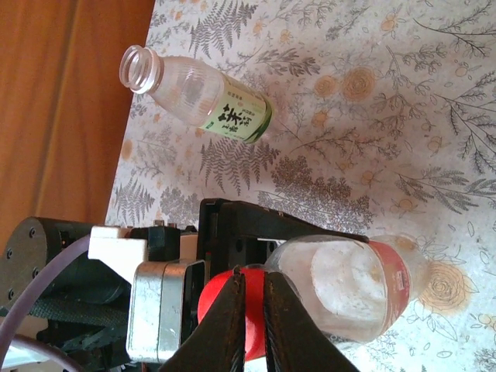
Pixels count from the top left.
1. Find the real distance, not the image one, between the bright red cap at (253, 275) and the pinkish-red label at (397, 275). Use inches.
4.0 inches.
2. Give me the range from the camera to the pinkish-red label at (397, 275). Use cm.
16.7 centimetres.
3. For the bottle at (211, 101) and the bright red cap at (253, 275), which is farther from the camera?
The bottle.
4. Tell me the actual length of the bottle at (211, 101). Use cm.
17.3 centimetres.
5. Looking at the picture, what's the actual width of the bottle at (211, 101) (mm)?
60 millimetres.
